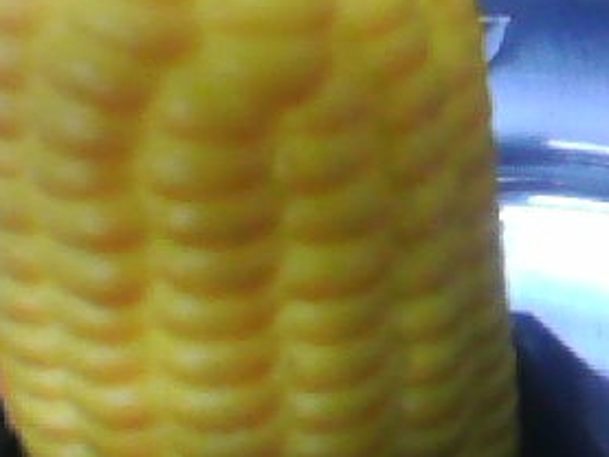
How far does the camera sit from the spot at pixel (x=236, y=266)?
3.2 inches
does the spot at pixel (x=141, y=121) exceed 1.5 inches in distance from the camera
yes
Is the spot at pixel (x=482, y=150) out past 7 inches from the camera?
no
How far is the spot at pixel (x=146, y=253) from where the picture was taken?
3.2 inches
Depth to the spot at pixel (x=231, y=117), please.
3.0 inches
